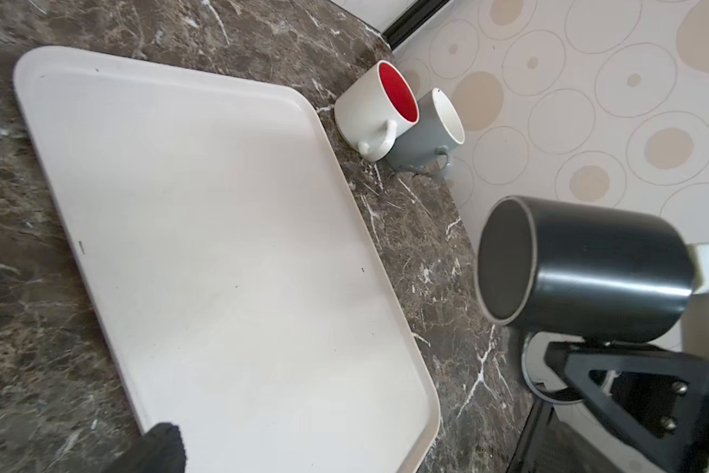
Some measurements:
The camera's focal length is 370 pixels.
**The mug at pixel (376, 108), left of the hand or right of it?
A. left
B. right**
B. right

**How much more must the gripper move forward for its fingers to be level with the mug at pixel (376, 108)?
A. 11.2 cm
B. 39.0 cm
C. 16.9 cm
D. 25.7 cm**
B. 39.0 cm

